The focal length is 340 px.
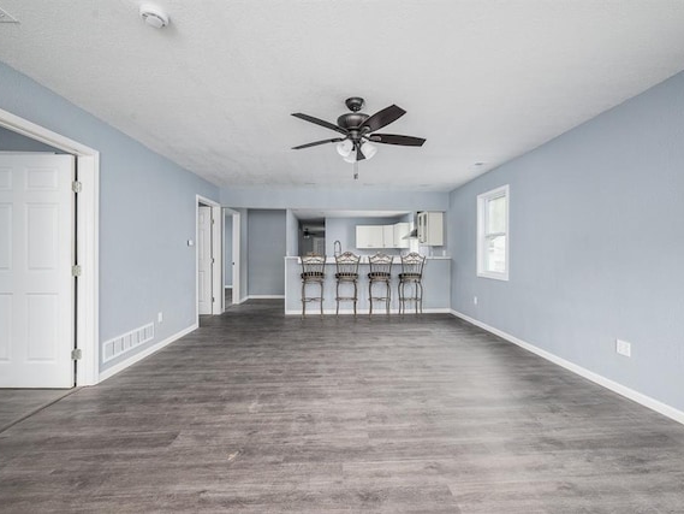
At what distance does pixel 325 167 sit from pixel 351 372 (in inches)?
114

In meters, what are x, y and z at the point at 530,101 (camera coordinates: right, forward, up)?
(1.52, 2.68, 1.25)

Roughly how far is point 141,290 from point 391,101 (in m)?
3.22

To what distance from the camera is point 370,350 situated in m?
3.95

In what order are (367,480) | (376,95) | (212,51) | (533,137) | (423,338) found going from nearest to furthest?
(367,480) < (212,51) < (376,95) < (533,137) < (423,338)

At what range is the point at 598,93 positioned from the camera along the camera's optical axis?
2525mm

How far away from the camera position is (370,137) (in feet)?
9.08

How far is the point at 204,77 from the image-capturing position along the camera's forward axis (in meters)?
2.37

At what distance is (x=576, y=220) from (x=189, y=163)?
4630mm

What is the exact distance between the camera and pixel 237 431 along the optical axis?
2.19m

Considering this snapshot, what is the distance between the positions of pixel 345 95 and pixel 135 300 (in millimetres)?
2976

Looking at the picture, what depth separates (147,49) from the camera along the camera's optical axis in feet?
6.73

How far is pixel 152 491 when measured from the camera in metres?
1.64

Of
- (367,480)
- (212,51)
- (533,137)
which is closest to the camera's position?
(367,480)

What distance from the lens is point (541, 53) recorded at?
202cm

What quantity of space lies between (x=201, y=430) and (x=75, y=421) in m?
0.92

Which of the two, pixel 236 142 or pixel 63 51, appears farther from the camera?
pixel 236 142

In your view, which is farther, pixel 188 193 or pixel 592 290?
pixel 188 193

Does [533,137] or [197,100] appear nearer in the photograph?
[197,100]

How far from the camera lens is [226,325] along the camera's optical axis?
17.9 feet

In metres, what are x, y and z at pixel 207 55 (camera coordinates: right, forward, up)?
(-0.83, 2.11, 1.24)

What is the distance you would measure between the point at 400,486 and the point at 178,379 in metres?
2.30

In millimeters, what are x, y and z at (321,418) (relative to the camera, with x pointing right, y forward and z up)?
(-138, 2344, -1117)
